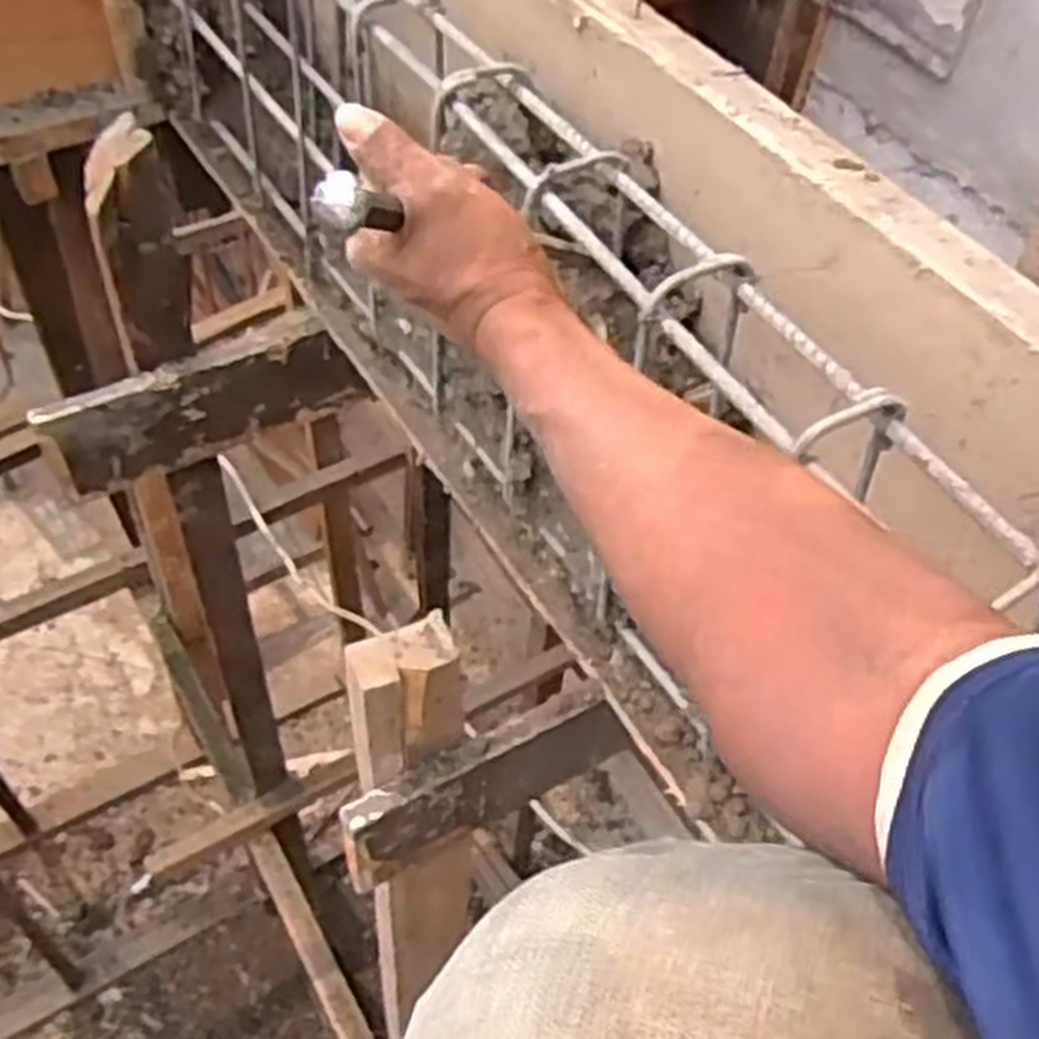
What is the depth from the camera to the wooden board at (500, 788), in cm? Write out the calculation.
Edges: (345, 855), (611, 709)
Real size across the line of sight ≈ 26.5 cm
Size in the image = √((611 − 345)² + (855 − 709)²) = 303 px
Focal length ≈ 1060 px
Distance from the camera = focal length × real size / size in the image = 1060 × 26.5 / 303 = 92.7 cm
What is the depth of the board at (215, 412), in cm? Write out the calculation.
Edges: (49, 460), (339, 351)
Real size across the line of sight ≈ 34.9 cm
Size in the image = √((339 − 49)² + (460 − 351)²) = 310 px
Distance from the camera = focal length × real size / size in the image = 1060 × 34.9 / 310 = 119.3 cm
